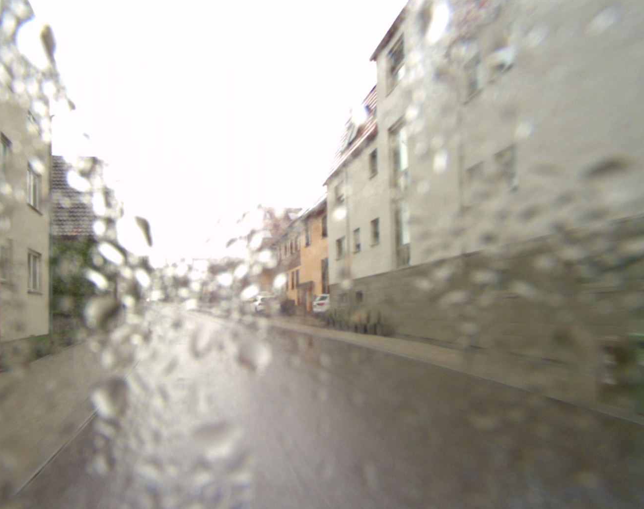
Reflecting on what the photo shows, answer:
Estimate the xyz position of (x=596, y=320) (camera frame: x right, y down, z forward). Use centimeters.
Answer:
(482, 129, 962)

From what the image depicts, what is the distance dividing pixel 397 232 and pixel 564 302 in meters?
8.46

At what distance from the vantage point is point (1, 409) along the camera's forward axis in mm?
5392

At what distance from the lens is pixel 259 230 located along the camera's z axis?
168 feet

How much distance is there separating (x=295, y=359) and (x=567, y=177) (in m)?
6.89

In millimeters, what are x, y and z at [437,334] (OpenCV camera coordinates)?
(3342, 2530, 14927)

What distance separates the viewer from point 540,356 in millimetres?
10906

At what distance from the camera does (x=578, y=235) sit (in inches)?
397

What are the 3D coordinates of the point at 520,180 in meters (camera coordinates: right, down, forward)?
(4.20, -1.56, 11.67)

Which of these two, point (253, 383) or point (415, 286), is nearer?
point (253, 383)

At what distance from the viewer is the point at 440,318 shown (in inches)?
583

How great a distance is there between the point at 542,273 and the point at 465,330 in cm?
300

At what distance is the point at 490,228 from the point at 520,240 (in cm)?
117

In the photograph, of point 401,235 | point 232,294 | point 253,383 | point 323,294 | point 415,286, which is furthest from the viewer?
point 232,294

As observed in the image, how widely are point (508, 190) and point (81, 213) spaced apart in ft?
57.7

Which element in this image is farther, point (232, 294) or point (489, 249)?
point (232, 294)

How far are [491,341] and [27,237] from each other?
13227mm

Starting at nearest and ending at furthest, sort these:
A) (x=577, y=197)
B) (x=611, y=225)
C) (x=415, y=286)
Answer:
(x=611, y=225) < (x=577, y=197) < (x=415, y=286)

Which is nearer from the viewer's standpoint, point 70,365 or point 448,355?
point 70,365

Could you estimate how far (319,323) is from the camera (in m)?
26.5

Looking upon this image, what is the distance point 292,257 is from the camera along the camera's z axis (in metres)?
37.1

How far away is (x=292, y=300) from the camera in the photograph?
36.5 metres

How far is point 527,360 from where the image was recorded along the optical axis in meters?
11.2
